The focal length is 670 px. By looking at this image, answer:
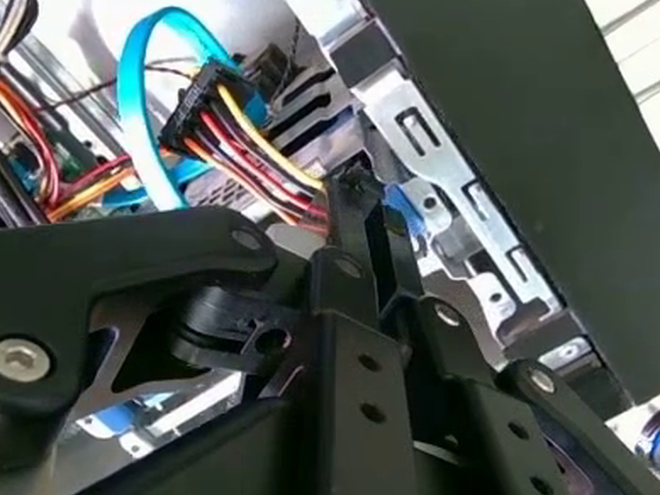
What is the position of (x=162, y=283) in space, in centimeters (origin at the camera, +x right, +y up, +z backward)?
(-2.5, -0.5, -9.8)

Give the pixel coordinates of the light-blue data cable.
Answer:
(131, 82)

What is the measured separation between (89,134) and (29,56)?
43mm

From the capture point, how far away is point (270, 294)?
0.376 ft

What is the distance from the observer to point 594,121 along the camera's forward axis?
14.9cm

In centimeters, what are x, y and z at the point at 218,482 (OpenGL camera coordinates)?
(-1.2, -2.5, -7.0)

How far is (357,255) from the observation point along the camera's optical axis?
0.129 metres

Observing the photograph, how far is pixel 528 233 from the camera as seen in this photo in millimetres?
162

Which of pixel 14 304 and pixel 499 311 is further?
pixel 499 311

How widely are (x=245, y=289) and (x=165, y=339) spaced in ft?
0.053

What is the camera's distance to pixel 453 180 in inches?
6.27

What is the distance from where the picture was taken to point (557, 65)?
143 mm

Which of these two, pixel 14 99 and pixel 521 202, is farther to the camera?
pixel 14 99

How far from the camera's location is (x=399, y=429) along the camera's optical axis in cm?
8.3

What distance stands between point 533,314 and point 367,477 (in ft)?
0.406

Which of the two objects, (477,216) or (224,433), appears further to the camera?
(477,216)

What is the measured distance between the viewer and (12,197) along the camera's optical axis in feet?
0.828

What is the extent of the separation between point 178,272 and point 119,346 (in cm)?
1.4
